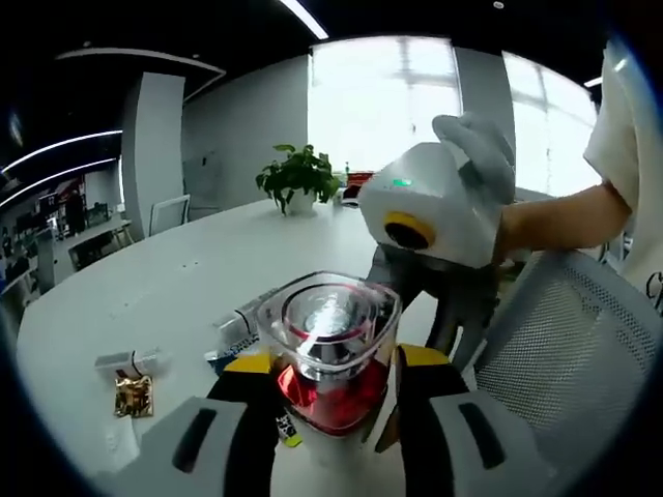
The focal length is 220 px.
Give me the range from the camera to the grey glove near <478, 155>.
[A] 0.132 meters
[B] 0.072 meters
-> B
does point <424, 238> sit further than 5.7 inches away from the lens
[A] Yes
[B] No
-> B
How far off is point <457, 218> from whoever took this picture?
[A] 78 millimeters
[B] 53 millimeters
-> A
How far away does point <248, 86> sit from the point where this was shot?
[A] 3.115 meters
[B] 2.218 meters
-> B
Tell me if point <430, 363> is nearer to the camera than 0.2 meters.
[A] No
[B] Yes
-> B
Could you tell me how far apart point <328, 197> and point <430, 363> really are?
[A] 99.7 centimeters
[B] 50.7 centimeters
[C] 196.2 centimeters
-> A
